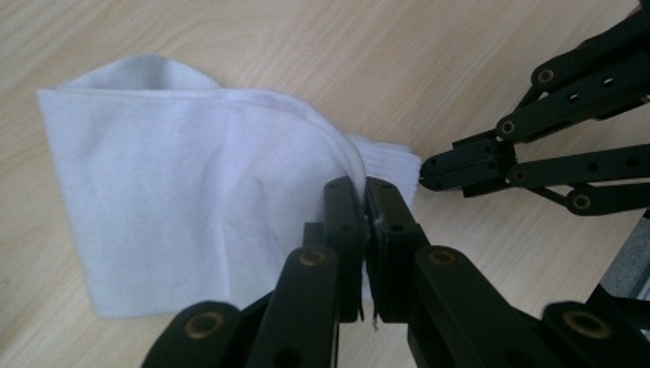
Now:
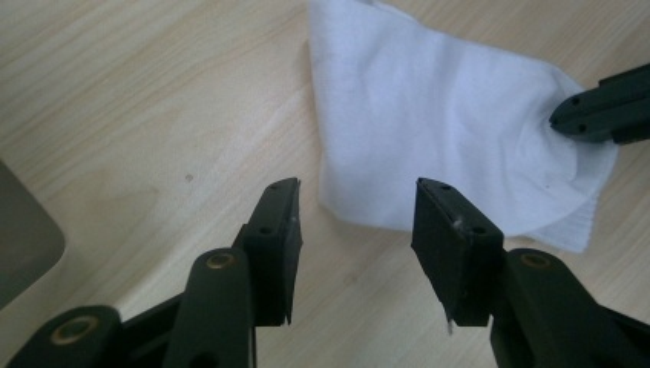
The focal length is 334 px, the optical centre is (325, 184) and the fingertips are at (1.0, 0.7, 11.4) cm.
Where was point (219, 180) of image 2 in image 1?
[42, 280]
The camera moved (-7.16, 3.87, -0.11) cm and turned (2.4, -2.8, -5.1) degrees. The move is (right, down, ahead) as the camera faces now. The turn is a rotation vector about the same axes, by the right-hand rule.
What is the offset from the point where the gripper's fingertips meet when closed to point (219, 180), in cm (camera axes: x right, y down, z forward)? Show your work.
Same point in image 1: (42, 280)
Lens distortion: small
With the camera's turn undone = (42, 280) rotated by (-2.4, 2.8, 5.1) degrees = (58, 267)
Shift in x = 58 − 219 = -161 px
Pixels from centre = 58 − 325 = -267 px
Depth = (focal length × move right − pixels from centre × move ahead) ÷ shift = (334 × (-7.16) − (-267) × (-0.11)) ÷ (-161) = (-2391.44 − 29.37) ÷ (-161) = -2420.81 ÷ (-161) = 15.0 cm
Right of the camera = (x − centre x) × depth ÷ focal length = (219 − 325) × 15.0 ÷ 334 = -4.8 cm
Down from the camera = (y − centre y) × depth ÷ focal length = (180 − 184) × 15.0 ÷ 334 = -0.2 cm
From the fingertips = (right, down, depth) − fingertips = (-4.8, -0.2, 15.0) − (1.0, 0.7, 11.4) = (-5.8, -0.9, 3.6) cm
Between the fingers? no
